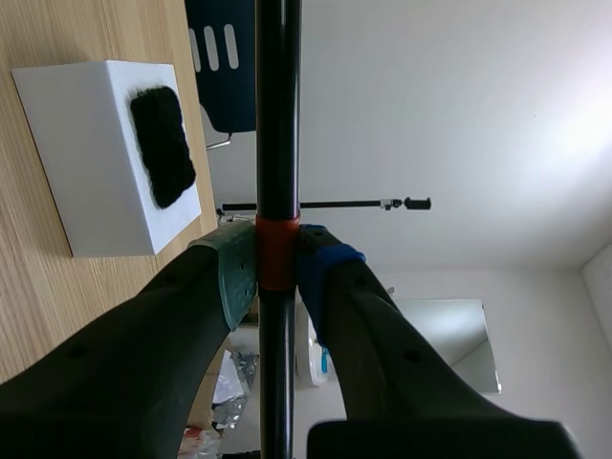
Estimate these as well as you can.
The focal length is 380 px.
(1) Could you estimate how far the rod at (278, 115) is from the camera?
A. 0.11 metres B. 0.06 metres
Solution: A
(2) Taking depth into account, what's the distance between the point at (44, 148) and the rod at (278, 115)?
A. 0.27 metres B. 0.15 metres
Solution: A
(3) how about the point at (442, 137), is it farther than 1 metre from the camera
A. Yes B. No
Solution: A
